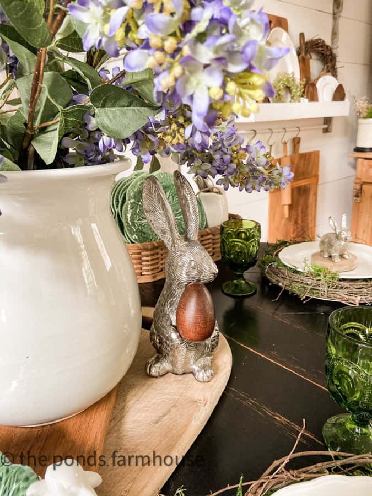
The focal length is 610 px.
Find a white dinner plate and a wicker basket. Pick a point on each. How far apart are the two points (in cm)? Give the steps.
White dinner plate: at (286, 60), depth ≈ 233.3 cm
Wicker basket: at (158, 253), depth ≈ 126.5 cm
Offset across the image ≈ 85.4 cm
Depth offset = 233.3 − 126.5 = 106.8 cm
Total distance = √(offset across the image² + depth offset²) = √(85.4² + 106.8²) = 136.7 cm
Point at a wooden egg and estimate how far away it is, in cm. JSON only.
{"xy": [195, 313], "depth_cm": 83.8}
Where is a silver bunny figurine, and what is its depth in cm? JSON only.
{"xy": [177, 280], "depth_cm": 87.4}
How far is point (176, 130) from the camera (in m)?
0.738
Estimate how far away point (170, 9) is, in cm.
59.1
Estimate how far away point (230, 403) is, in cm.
88.1
